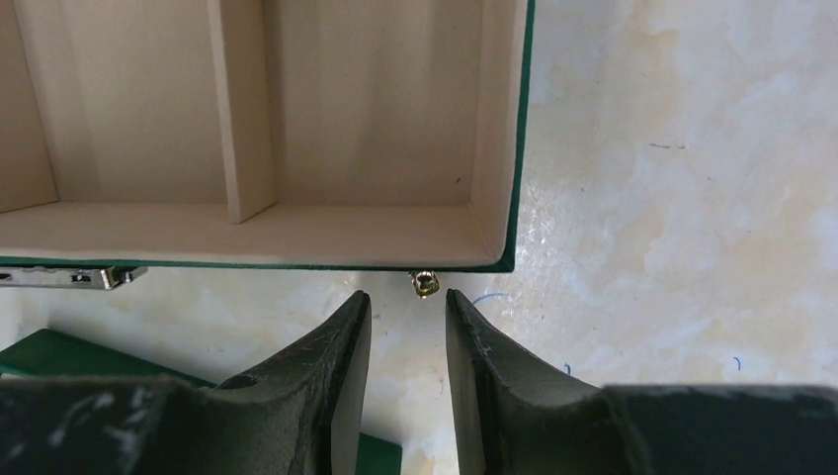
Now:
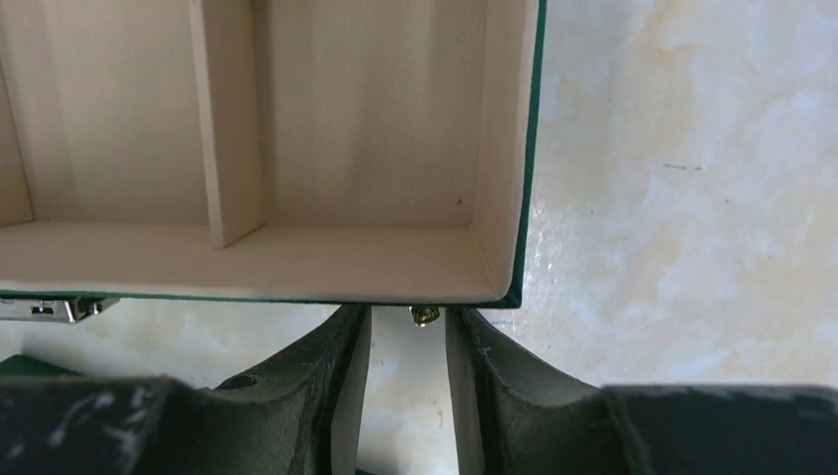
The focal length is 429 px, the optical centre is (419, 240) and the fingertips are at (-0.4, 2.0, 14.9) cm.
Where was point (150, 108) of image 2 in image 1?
[167, 94]
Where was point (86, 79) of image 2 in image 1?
[105, 67]
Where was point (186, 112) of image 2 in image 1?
[201, 98]
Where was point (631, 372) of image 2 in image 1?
[620, 340]
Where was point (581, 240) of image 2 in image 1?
[572, 216]
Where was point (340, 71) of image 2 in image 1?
[345, 57]
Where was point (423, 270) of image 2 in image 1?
[427, 240]
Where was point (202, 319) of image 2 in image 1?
[216, 293]
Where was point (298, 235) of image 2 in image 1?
[309, 211]
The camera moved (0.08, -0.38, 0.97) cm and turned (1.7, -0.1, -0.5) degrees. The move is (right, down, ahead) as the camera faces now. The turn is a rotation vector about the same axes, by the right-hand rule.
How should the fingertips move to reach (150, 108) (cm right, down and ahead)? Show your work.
Match in image 1: (167, 94)
Lens distortion: small
Corrected for the turn = (167, 94) rotated by (-1.7, 0.1, 0.5) degrees = (172, 106)
Parallax in x = 172 - 150 = 22 px
Pixels from centre = 172 - 419 = -247 px
Depth = (focal length · move right - pixels from centre · move ahead) / parallax = (429 · 0.08 - (-247) · 0.97) / 22 = (34.32 - (-239.59)) / 22 = 273.91 / 22 = 12.5 cm
Right of the camera = (x - centre x) · depth / focal length = (150 - 419) · 12.5 / 429 = -7.8 cm
Down from the camera = (y - centre y) · depth / focal length = (108 - 240) · 12.5 / 429 = -3.8 cm
Offset = (right, down, depth) - fingertips = (-7.8, -3.8, 12.5) - (-0.4, 2.0, 14.9) = (-7.4, -5.8, -2.4) cm
If I closed now, would that point be between the fingertips? no
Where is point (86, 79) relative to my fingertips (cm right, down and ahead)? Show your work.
Match in image 1: (105, 67)
Lens distortion: small
Corrected for the turn = (105, 67) rotated by (-1.7, 0.1, 0.5) degrees = (111, 79)
Parallax in x = 111 - 86 = 25 px
Pixels from centre = 111 - 419 = -308 px
Depth = (focal length · move right - pixels from centre · move ahead) / parallax = (429 · 0.08 - (-308) · 0.97) / 25 = (34.32 - (-298.76)) / 25 = 333.08 / 25 = 13.3 cm
Right of the camera ≈ -10.5 cm
Down from the camera ≈ -5.1 cm
Offset = (right, down, depth) - fingertips = (-10.5, -5.1, 13.3) - (-0.4, 2.0, 14.9) = (-10.1, -7.1, -1.6) cm
If I closed now, would that point be between the fingertips? no
